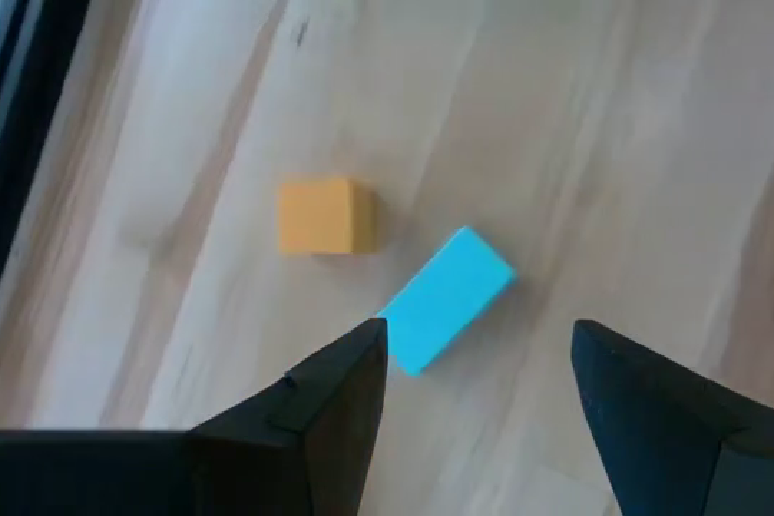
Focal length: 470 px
If a vertical line is drawn on the image halfway between the orange cube seen at [324, 215] and the teal bar, is the orange cube seen at [324, 215] to its right or left?
Options: right | left
left
If you read the image row by row starting at the top edge, which of the teal bar or the orange cube seen at [324, 215] comes up first?
Options: the orange cube | the teal bar
the orange cube
In a mirrored, selfie-style preview of this shot, which way from the orange cube seen at [324, 215] is the teal bar: right or left?
Options: right | left
left
